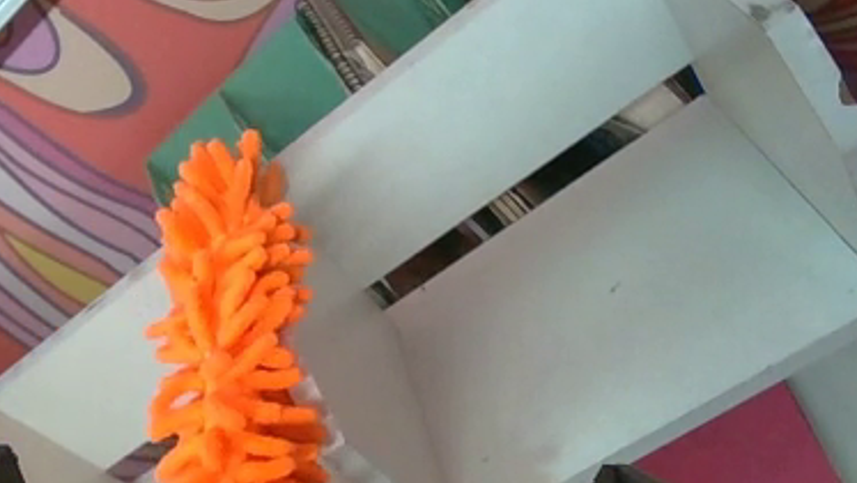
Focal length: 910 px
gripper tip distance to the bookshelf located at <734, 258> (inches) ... 11.0
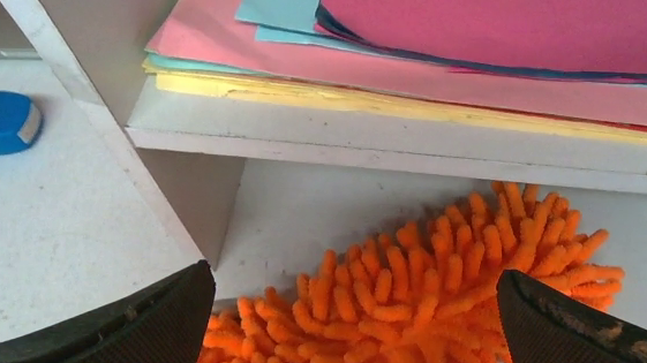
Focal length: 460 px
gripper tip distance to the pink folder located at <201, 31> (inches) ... 4.1
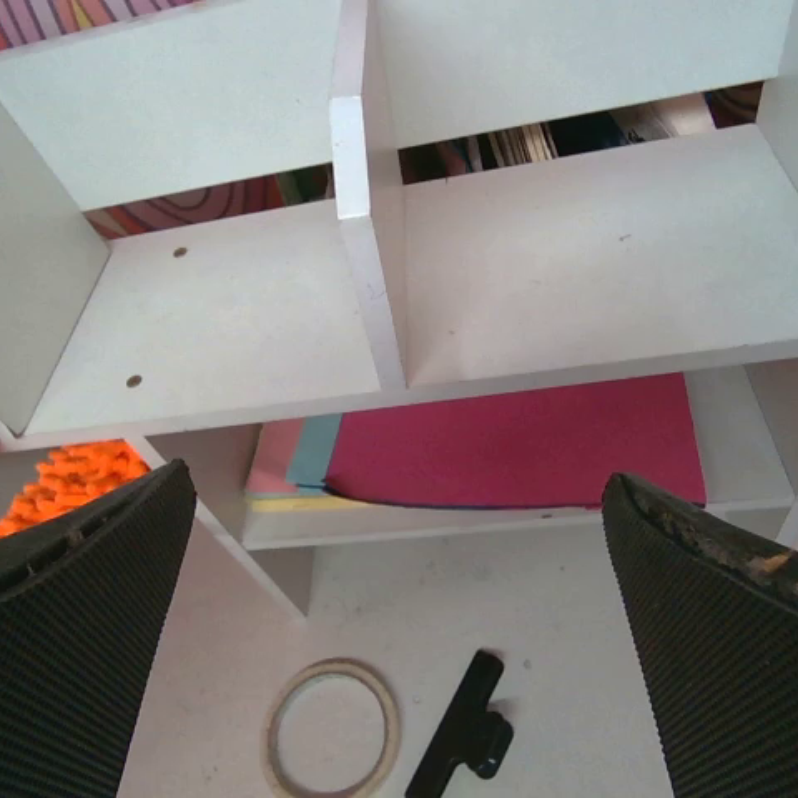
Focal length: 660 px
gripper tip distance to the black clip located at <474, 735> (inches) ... 12.7
